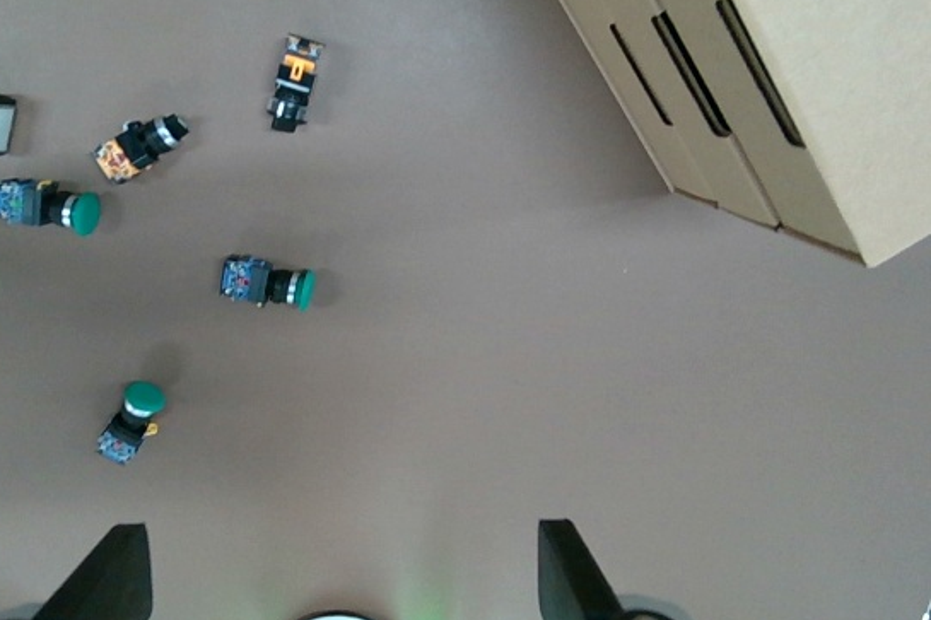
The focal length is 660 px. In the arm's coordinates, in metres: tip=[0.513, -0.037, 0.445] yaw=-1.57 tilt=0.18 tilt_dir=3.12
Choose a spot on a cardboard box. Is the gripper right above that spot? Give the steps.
Cardboard box: at (747, 14)
Where the gripper would land: (372, 212)
Gap right in the picture ≈ 0.186 m
Gap up in the picture ≈ 0.138 m
Picture right, in the arm's axes = (cos(yaw), sin(yaw)) = (cos(-1.57), sin(-1.57)) = (0.001, -1.000)
Picture up, in the arm's axes = (-sin(yaw), cos(yaw)) = (1.000, 0.001)
Move = gap right * picture right + gap up * picture up = 0.186 * (0.001, -1.000) + 0.138 * (1.000, 0.001) = (0.138, -0.186) m
Target = tip + move = (0.513, -0.037) + (0.138, -0.186) = (0.651, -0.223) m
Distance to move = sqrt(0.138^2 + (-0.186)^2) = 0.232 m
Lined up (within 0.02 m)? 0.232 >= 0.02, so no
